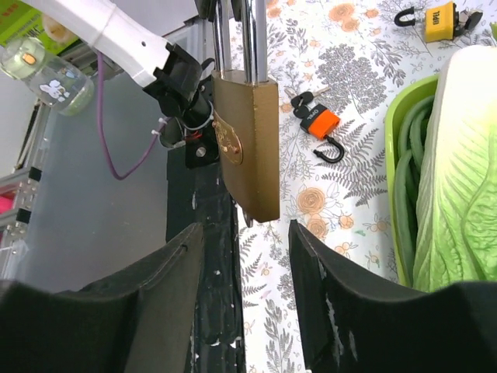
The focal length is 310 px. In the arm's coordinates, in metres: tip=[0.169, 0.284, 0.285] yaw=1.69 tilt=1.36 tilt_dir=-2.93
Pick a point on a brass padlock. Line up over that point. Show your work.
Brass padlock: at (245, 124)
Going straight down, the gripper lands at: (331, 297)
Offset right in the picture ≈ 0.023 m (as if seen from straight overhead; perspective puts the point's pixel left of the landing spot)
Offset up in the picture ≈ 0.016 m
Picture right, in the arm's axes = (cos(yaw), sin(yaw)) = (cos(1.69), sin(1.69)) = (-0.119, 0.993)
Picture up, in the arm's axes = (-sin(yaw), cos(yaw)) = (-0.993, -0.119)
Move = offset right * picture right + offset up * picture up = 0.023 * (-0.119, 0.993) + 0.016 * (-0.993, -0.119) = (-0.019, 0.021) m
New position = tip + move = (0.169, 0.284) + (-0.019, 0.021) = (0.150, 0.305) m
Distance to move = sqrt((-0.019)^2 + 0.021^2) = 0.028 m
Lined up before moving (within 0.02 m)? 0.028 >= 0.02, so no
